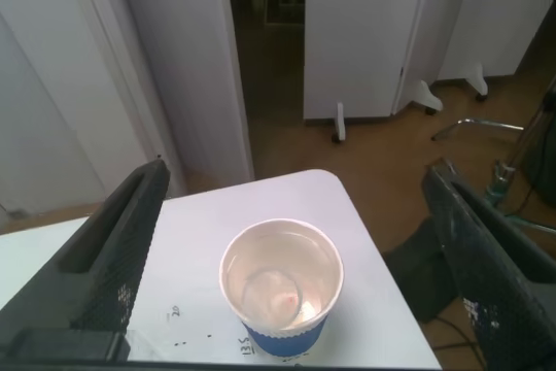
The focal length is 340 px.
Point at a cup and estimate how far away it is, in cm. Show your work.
Location: (282, 264)
Endpoints: (223, 256), (331, 310)
Span in the image = sqrt((331 - 223)^2 + (310 - 256)^2) = 121 px
Actual span: about 7.4 cm
Depth = focal length * actual span / span in the image = 340 * 7.4 / 121 = 20.8 cm
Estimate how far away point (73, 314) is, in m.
0.067
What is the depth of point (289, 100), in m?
1.735
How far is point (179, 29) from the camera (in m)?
0.884
